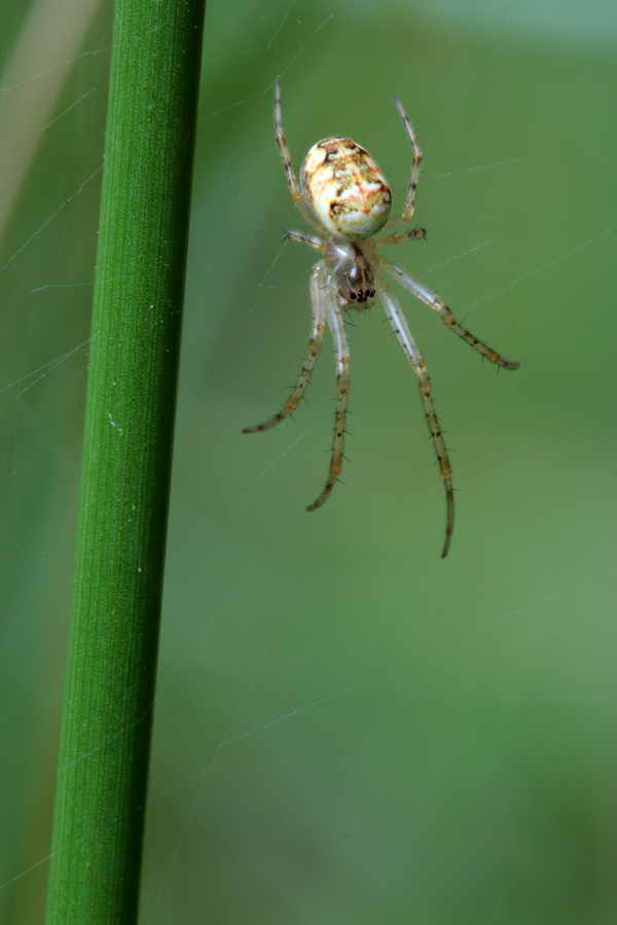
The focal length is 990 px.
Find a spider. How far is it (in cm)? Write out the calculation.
Position in the image: (358, 273)
Edge pixels: (280, 84), (444, 553)
Span in pixels = √((444 - 280)² + (553 - 84)²) = 497 px
Actual span ≈ 2.1 cm
Depth = focal length × actual span / span in pixels = 990 × 2.1 / 497 = 4.2 cm
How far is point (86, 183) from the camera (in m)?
0.033
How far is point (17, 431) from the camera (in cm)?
3.5
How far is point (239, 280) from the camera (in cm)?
4.2
